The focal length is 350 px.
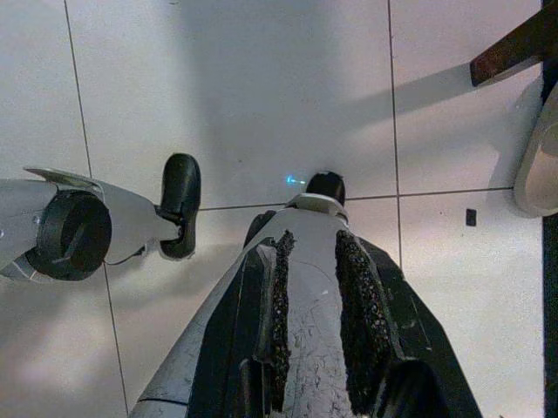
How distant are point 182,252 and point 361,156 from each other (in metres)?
0.368

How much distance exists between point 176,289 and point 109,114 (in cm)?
35.2

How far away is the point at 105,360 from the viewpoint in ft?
2.395

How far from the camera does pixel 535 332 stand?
600 mm

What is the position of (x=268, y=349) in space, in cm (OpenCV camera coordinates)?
(-0.2, 3.0, 7.2)

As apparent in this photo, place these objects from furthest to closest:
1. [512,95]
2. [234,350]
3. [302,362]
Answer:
1. [512,95]
2. [302,362]
3. [234,350]

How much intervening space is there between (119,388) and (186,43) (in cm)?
69.7

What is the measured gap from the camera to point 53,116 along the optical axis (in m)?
0.664

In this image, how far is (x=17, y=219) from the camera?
0.908ft

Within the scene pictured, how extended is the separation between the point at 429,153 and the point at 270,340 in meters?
0.577

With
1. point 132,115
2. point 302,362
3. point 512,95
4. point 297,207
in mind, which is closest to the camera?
point 302,362

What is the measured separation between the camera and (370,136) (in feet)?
1.925

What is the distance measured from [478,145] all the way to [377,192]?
6.81 inches

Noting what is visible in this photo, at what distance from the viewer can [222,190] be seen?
0.637m

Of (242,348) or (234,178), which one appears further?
(234,178)

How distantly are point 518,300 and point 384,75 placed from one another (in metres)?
0.442

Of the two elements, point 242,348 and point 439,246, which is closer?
point 242,348

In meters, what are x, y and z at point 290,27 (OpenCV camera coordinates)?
(0.019, -0.299, 0.597)

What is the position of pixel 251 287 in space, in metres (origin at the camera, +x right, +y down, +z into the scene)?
(-0.007, 0.020, 0.085)

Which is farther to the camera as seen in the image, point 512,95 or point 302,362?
point 512,95

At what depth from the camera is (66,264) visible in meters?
0.306

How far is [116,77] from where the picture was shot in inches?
25.24

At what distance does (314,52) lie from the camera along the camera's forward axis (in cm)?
59.1
